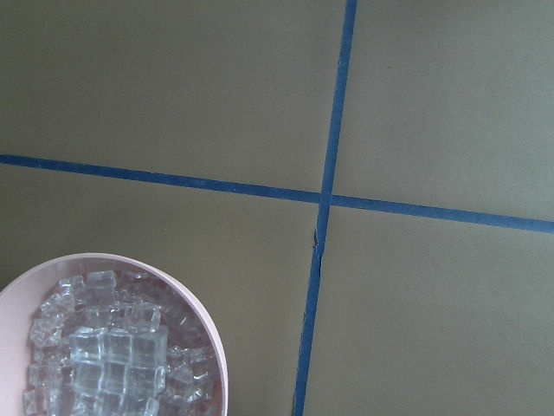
So how far away from us is the surface at column 47, row 182 in this picture?
[A] 40.5 cm
[B] 22.1 cm
[C] 135.3 cm
[D] 74.0 cm
=> A
please estimate depth for the surface at column 173, row 281
[A] 8.4 cm
[B] 4.5 cm
[C] 15.8 cm
[D] 29.7 cm
=> D
Is the surface at column 371, row 30 located more distant from the camera compared to the surface at column 93, row 383?
[A] No
[B] Yes
=> B
Where along the depth axis is the surface at column 542, row 173, counting from the camera?
[A] 55.0 cm
[B] 36.3 cm
[C] 15.8 cm
[D] 23.9 cm
=> B
I'd like the distance from the camera to the surface at column 206, row 185.
[A] 39.0 cm
[B] 83.6 cm
[C] 57.1 cm
=> A
